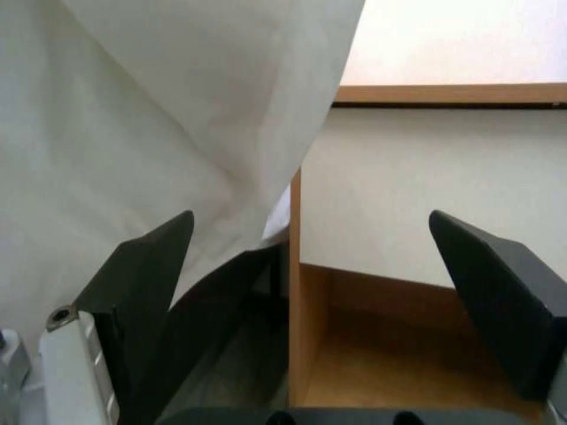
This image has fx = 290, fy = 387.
lens-to-surface at (x=228, y=172) distance ... 211 mm.
the surface at (x=543, y=193) to the surface at (x=413, y=320) dist ... 416 mm.
the surface at (x=429, y=140) depth ... 293 mm.
camera range to the surface at (x=413, y=320) ... 638 mm.
straight-line distance the surface at (x=228, y=172) to the surface at (x=411, y=277) ... 236 mm.
the surface at (x=351, y=401) camera distance ... 475 mm.
